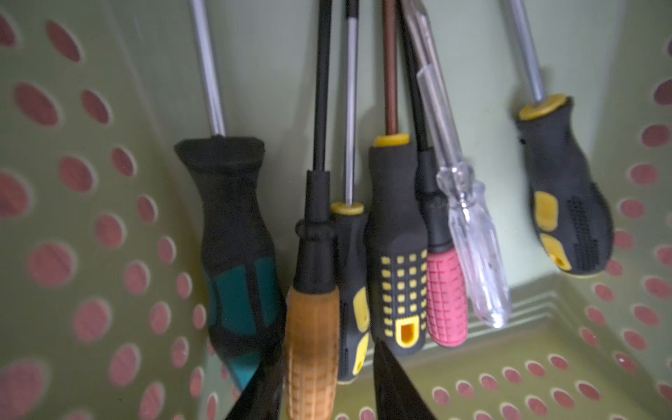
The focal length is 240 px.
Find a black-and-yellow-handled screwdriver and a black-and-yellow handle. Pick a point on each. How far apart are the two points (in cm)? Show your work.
Black-and-yellow-handled screwdriver: pixel (348, 216), depth ≈ 9.8 cm
Black-and-yellow handle: pixel (395, 228), depth ≈ 9.6 cm
Gap in the image plane ≈ 1.9 cm
Depth gap = 9.8 − 9.6 = 0.2 cm
Total distance = √(gap in the image plane² + depth gap²) = √(1.9² + 0.2²) = 1.9 cm
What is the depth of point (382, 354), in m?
0.08
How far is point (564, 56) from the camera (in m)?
0.10
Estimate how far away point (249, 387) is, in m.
0.07
